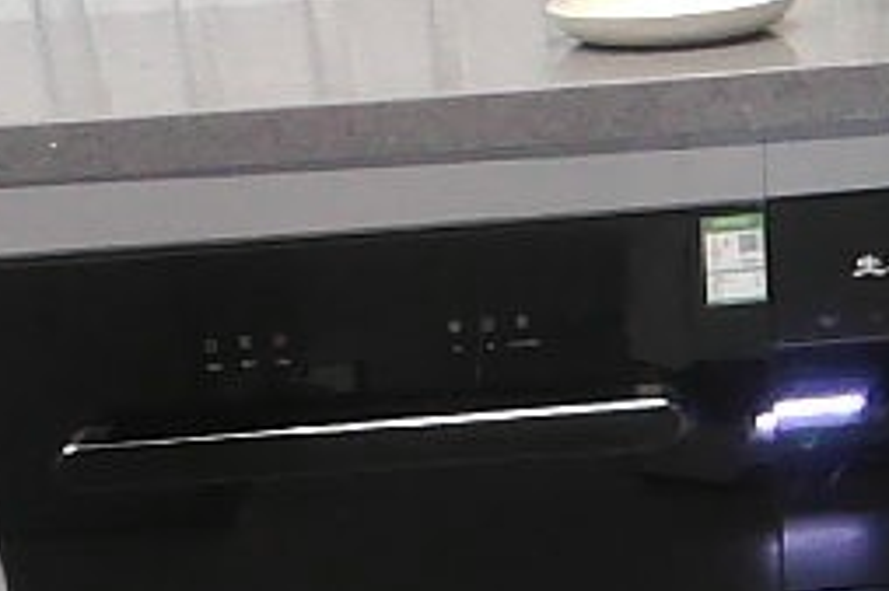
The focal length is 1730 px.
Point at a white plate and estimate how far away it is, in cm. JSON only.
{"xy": [680, 19], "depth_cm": 125.4}
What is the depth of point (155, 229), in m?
1.20
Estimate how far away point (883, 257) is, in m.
1.23
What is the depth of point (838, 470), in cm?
129.9
